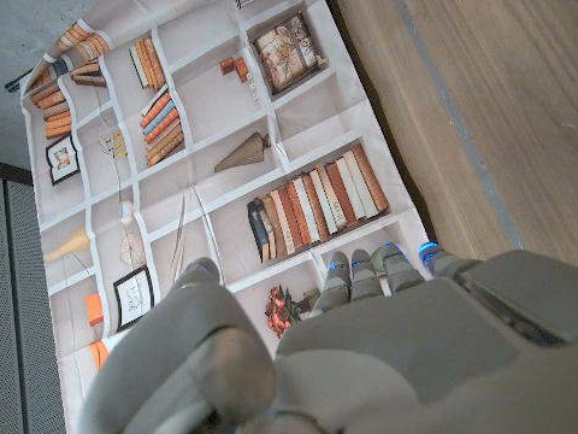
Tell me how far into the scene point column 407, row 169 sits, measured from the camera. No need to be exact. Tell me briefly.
Around 476 mm.

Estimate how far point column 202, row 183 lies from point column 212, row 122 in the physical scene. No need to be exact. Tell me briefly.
Straight line: 141 mm.

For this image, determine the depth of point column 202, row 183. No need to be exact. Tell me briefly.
Looks like 587 mm.

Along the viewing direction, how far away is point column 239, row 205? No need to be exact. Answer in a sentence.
I'd say 561 mm.

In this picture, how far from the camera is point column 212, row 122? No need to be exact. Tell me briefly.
Somewhere near 630 mm.

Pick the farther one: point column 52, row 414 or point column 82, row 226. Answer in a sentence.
It's point column 52, row 414.

